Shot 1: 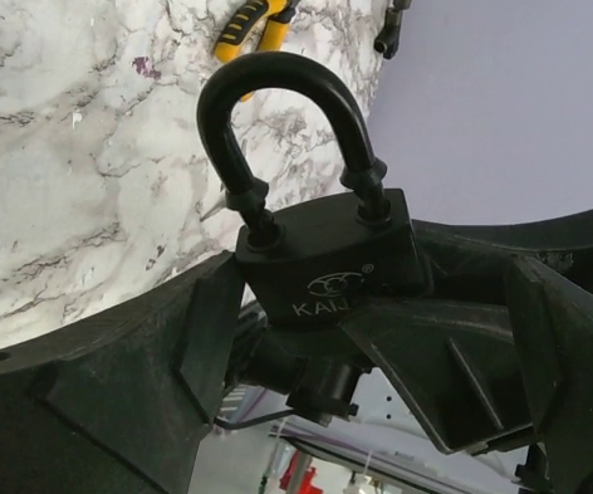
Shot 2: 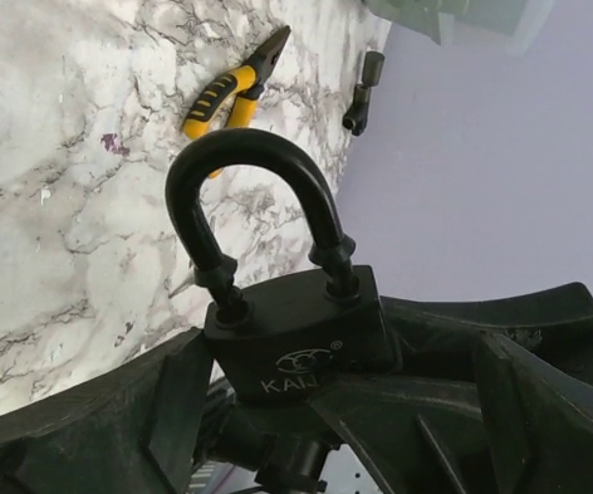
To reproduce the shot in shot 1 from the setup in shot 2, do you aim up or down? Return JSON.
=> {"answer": "down"}
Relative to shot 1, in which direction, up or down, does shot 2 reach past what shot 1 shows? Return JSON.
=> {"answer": "up"}
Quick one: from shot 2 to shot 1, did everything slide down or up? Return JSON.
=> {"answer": "up"}
